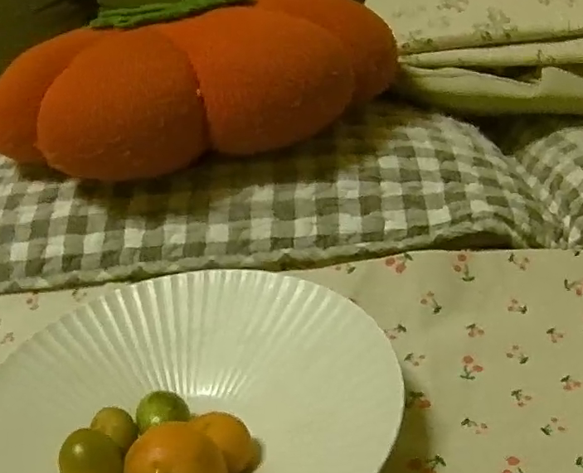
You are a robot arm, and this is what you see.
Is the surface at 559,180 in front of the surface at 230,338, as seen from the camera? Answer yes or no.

no

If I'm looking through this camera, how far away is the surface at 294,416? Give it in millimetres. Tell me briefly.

The distance between the lens and the surface at 294,416 is 284 millimeters.

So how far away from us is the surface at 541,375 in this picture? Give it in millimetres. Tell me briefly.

From the lens, the surface at 541,375 is about 310 millimeters away.

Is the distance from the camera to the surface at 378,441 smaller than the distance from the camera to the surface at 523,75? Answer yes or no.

yes

